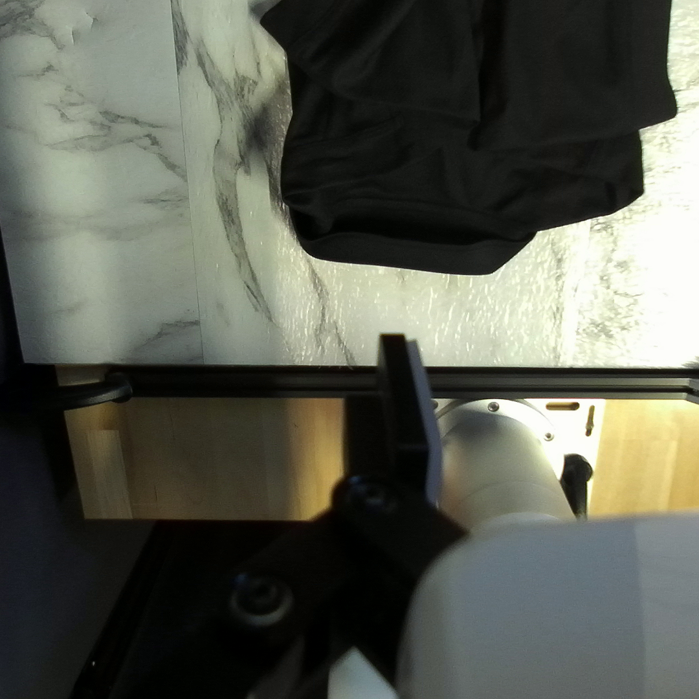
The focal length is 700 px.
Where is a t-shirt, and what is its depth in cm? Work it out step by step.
Position in the image: (477, 103)
Edge pixels: (285, 137), (638, 137)
Apparent size = 638 − 285 = 353 px
Physical size ≈ 24.8 cm
Distance = focal length × physical size / apparent size = 700 × 24.8 / 353 = 49.2 cm
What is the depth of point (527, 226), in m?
0.517
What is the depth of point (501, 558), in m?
0.073
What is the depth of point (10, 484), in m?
0.624
